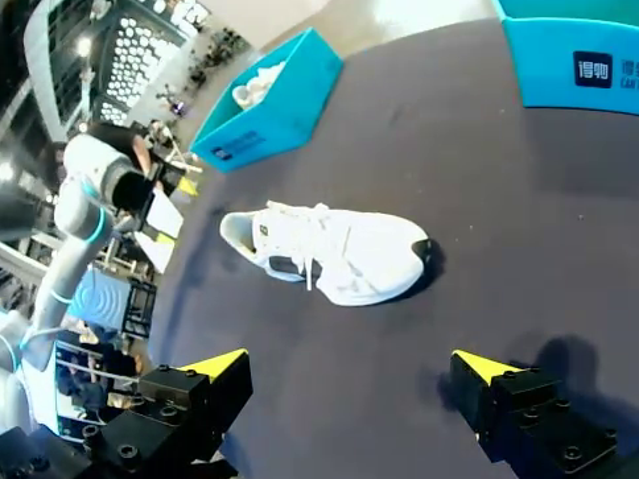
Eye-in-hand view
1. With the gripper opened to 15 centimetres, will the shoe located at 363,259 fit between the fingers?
yes
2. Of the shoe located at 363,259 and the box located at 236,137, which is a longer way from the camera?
It would be the box.
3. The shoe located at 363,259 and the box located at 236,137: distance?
Straight line: 47.1 centimetres.
